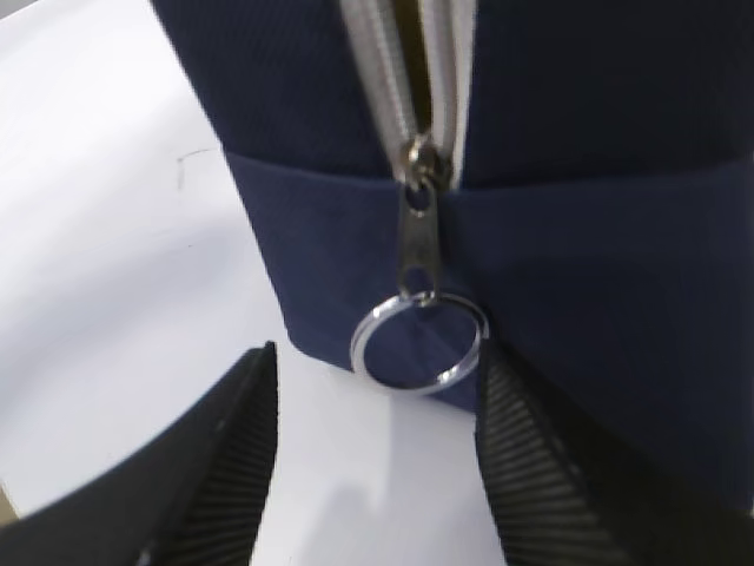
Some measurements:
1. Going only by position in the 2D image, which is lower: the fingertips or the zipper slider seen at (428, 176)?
the fingertips
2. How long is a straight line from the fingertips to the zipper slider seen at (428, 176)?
about 4.5 cm
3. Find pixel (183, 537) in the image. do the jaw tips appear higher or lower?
higher
